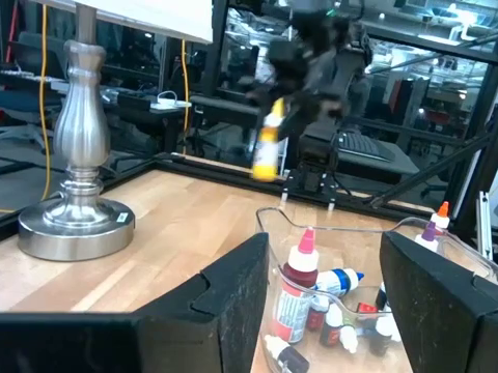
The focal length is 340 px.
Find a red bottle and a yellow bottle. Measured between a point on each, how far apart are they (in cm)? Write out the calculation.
Red bottle: pixel (300, 268), depth: about 30.5 cm
Yellow bottle: pixel (266, 162), depth: about 49.6 cm
Difference in the image plane: about 12.3 cm
Depth difference = 49.6 - 30.5 = 19.1 cm
Total distance = sqrt(difference in the image plane^2 + depth difference^2) = sqrt(12.3^2 + 19.1^2) = 22.7 cm
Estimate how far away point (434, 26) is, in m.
3.55
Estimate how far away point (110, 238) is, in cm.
41.9
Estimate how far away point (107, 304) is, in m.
0.34
